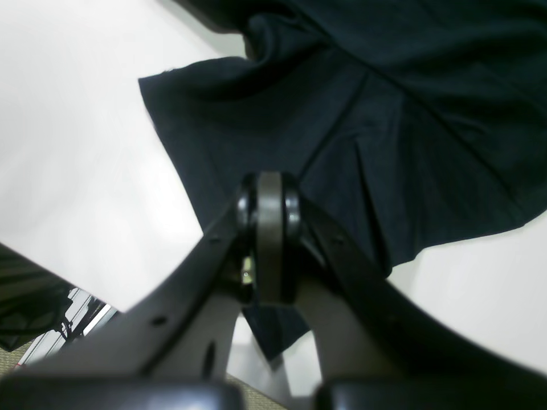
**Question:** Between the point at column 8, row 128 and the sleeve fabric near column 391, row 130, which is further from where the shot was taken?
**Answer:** The sleeve fabric near column 391, row 130, by depth.

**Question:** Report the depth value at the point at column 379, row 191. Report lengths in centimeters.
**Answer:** About 23.7 centimeters.

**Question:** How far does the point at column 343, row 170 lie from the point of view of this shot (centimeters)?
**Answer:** Depth: 23.6 centimeters.

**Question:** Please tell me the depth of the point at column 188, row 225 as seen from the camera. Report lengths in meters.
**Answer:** Around 0.205 meters.

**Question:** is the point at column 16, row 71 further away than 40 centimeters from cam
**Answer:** No.

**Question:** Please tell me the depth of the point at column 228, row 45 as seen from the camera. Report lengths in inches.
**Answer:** Around 8.8 inches.

